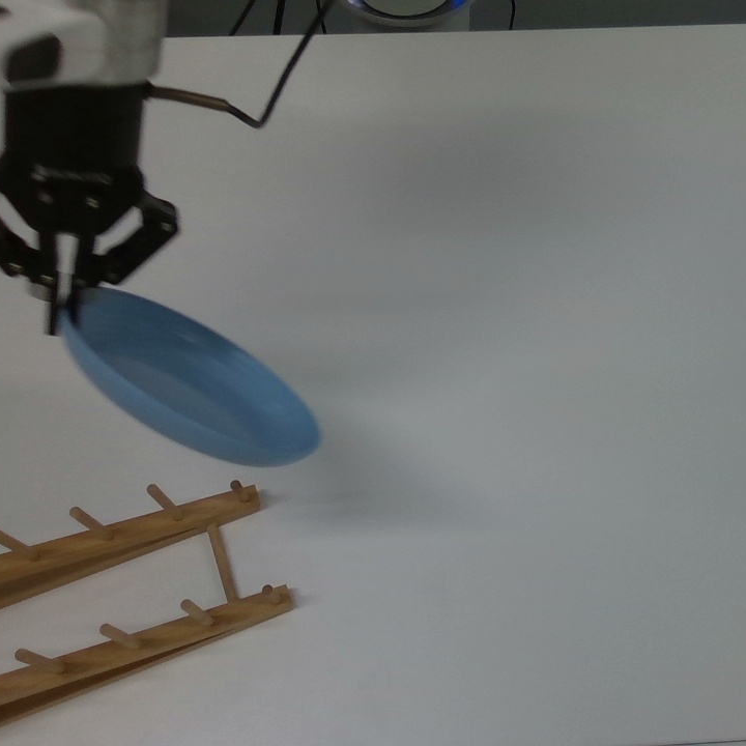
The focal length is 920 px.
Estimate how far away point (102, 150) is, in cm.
51.6
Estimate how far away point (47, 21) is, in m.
0.448
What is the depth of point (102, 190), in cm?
55.1
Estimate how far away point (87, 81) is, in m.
0.496
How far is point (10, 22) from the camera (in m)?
0.439
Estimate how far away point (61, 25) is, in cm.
45.4
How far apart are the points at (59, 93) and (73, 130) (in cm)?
2.0
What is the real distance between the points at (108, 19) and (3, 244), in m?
0.161
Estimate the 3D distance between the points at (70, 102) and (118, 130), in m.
0.030
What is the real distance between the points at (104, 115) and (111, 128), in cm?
0.9
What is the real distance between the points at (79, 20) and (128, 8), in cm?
2.7
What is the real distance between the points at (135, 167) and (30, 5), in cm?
11.7
